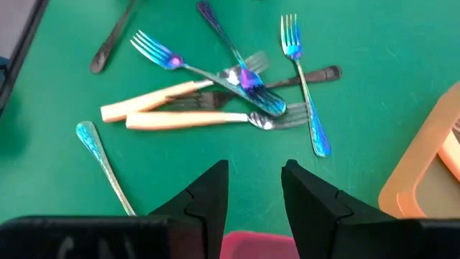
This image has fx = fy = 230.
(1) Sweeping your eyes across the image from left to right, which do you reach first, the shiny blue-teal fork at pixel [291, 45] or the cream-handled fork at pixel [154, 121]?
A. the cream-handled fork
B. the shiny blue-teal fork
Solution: A
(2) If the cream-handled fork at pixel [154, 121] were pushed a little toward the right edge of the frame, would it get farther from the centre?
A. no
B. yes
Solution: A
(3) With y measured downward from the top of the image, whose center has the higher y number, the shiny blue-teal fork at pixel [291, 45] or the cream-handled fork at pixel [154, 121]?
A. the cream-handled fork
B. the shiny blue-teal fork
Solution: A
